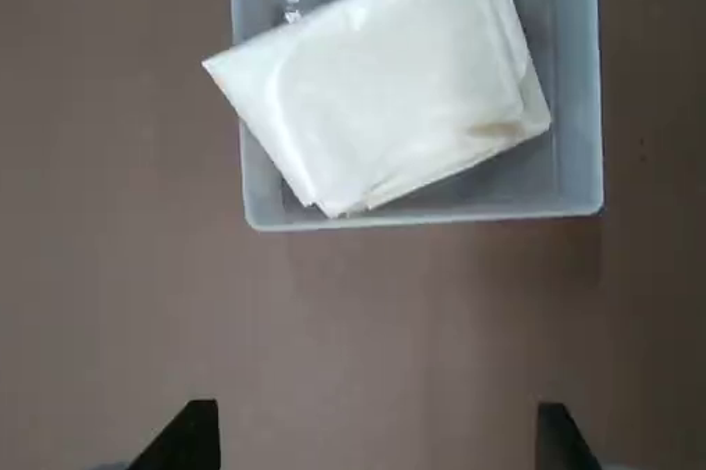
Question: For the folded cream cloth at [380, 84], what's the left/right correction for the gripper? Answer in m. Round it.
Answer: left: 0.02 m

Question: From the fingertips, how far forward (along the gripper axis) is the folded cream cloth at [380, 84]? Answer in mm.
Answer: 338 mm

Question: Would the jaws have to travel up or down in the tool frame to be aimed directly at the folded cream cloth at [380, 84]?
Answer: up

